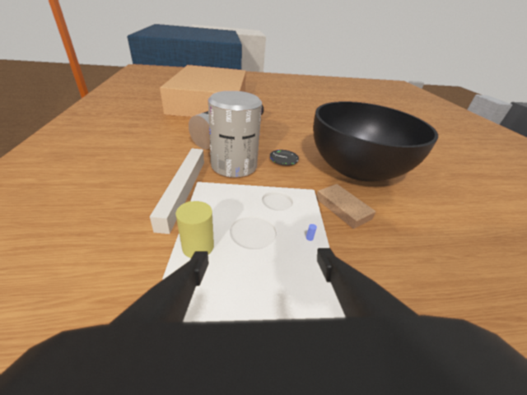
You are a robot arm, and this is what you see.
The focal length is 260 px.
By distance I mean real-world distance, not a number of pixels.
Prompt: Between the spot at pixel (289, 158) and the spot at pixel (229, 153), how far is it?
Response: 13.0 centimeters

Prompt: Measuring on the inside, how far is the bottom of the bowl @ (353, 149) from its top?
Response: 8.1 centimeters

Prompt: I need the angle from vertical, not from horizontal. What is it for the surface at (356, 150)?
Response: 4 degrees

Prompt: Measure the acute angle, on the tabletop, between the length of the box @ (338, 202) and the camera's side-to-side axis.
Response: 57 degrees

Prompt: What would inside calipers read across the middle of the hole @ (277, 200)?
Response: 4.1 centimeters

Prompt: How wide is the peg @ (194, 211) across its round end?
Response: 3.2 centimeters

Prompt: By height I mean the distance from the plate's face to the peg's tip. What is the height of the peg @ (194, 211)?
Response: 4.7 centimeters

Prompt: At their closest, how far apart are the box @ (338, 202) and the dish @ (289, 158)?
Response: 8.4 centimeters

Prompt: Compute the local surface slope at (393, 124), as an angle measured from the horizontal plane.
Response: 81 degrees

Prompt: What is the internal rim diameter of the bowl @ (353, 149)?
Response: 17.5 centimeters

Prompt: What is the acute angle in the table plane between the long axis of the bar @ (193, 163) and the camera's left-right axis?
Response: 87 degrees

